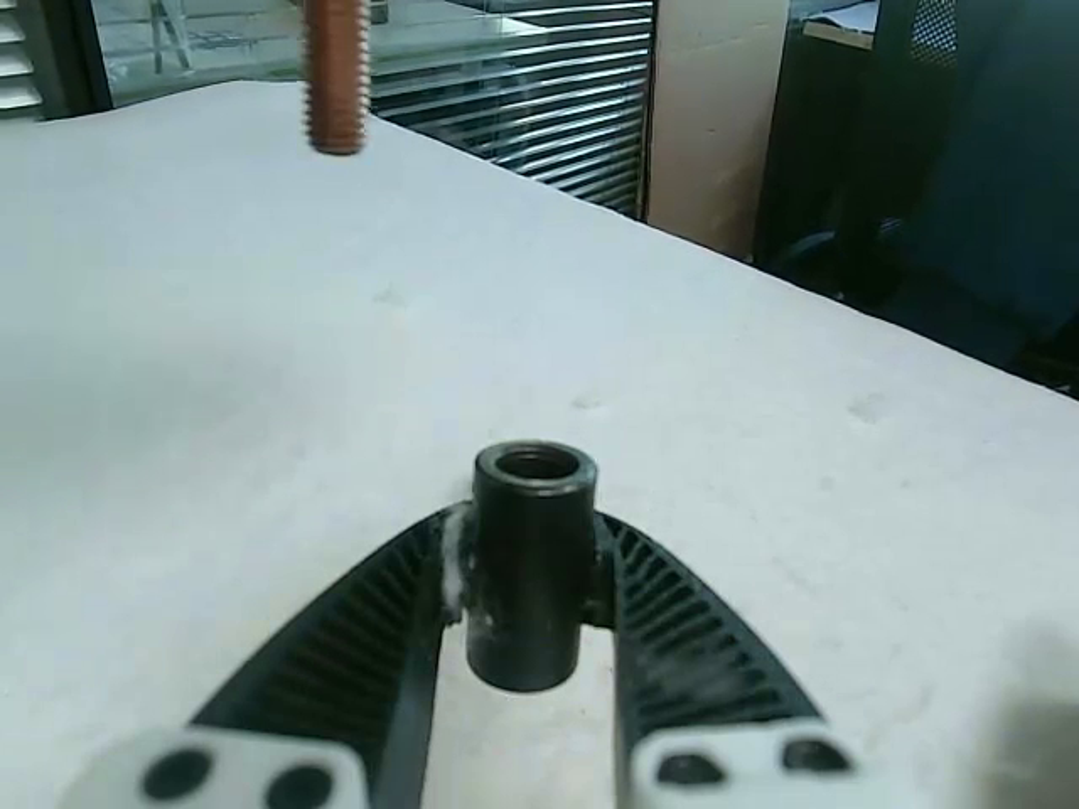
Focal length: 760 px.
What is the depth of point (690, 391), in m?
0.374
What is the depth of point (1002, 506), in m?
0.335
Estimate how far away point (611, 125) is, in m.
1.131
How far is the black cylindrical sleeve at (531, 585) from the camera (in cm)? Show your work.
True span ≈ 4.2 cm
Endpoints: (526, 691), (538, 441)
Apparent span = √((538 − 526)² + (691 − 441)²) = 250 px
Depth = focal length × true span / apparent span = 760 × 4.2 / 250 = 12.8 cm
